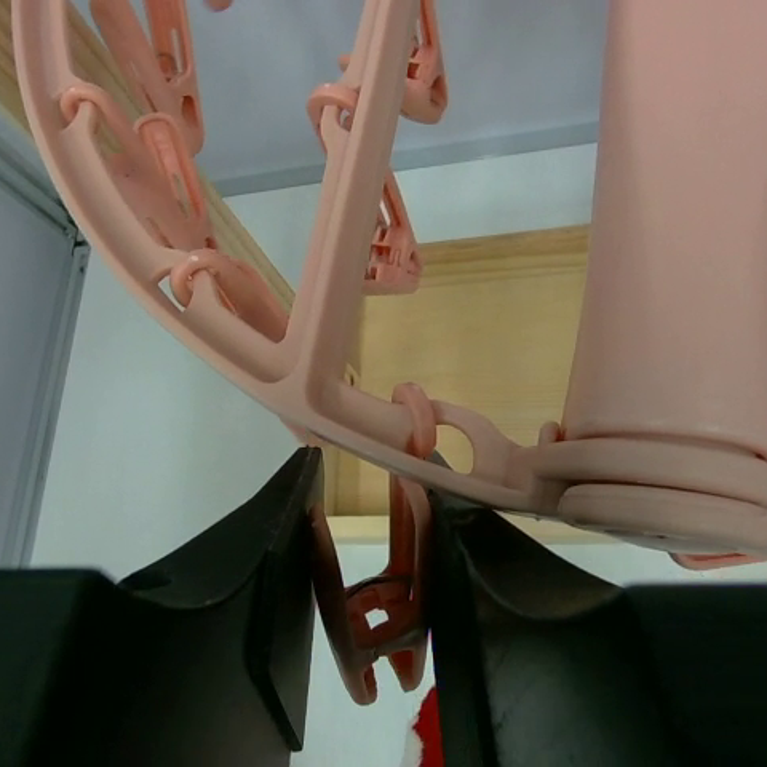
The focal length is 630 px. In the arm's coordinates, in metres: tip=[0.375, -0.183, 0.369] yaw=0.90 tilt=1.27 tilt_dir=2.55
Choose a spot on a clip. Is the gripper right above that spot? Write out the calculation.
Clip: at (381, 623)
Spot straight below the gripper: (368, 464)
Error right in the image ~ 0.007 m
Error up in the image ~ -0.036 m
Image right, in the arm's axes = (cos(yaw), sin(yaw)) = (cos(0.90), sin(0.90)) = (0.622, 0.783)
Image up, in the arm's axes = (-sin(yaw), cos(yaw)) = (-0.783, 0.622)
Move = error right * image right + error up * image up = 0.007 * (0.622, 0.783) + (-0.036) * (-0.783, 0.622) = (0.033, -0.017) m
Goal = tip + move = (0.375, -0.183) + (0.033, -0.017) = (0.408, -0.200) m
Distance to move = sqrt(0.033**2 + (-0.017)**2) = 0.037 m
Lined up (within 0.02 m)? 0.037 >= 0.02, so no
